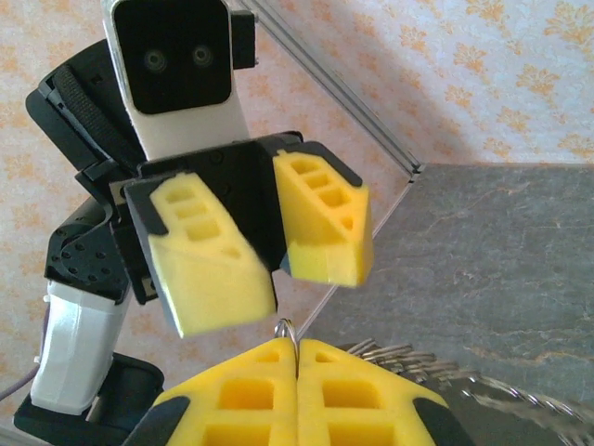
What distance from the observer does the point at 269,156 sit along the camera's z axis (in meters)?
0.155

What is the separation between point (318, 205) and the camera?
5.10 inches

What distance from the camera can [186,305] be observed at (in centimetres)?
10.8

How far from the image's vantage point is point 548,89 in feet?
1.527

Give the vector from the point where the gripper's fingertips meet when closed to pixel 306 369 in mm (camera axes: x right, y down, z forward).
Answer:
(1, -5, -20)

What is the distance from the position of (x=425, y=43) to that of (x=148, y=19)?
0.517 meters

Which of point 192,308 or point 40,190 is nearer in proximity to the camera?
point 192,308

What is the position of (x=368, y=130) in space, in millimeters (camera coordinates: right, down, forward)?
(164, -214, 871)

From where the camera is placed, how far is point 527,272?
490 millimetres

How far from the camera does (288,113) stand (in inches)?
32.18

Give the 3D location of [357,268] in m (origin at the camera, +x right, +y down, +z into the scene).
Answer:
(0.019, 0.016, 0.118)

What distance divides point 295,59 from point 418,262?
0.503 m

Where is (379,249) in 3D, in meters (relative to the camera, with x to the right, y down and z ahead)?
(0.170, 0.064, 0.789)

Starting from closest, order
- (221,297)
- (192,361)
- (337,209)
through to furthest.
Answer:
(221,297) → (337,209) → (192,361)

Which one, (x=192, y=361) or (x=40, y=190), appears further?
(x=192, y=361)

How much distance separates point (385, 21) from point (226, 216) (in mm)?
561

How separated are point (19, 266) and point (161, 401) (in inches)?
32.71

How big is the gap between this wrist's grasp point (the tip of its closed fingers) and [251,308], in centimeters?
2.0

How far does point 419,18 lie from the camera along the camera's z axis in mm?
508

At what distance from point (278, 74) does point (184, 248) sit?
0.764 metres

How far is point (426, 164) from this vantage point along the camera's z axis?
0.878 metres

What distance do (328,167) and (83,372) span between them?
31.9cm

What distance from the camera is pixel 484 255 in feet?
1.847

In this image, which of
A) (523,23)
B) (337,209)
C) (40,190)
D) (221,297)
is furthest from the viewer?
(40,190)

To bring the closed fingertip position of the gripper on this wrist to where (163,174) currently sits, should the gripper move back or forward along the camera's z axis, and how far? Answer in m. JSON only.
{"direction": "forward", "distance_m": 0.053}

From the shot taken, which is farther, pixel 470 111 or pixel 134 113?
pixel 470 111

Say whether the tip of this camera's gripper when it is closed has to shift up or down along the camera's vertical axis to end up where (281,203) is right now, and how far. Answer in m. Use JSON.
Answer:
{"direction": "up", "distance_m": 0.042}
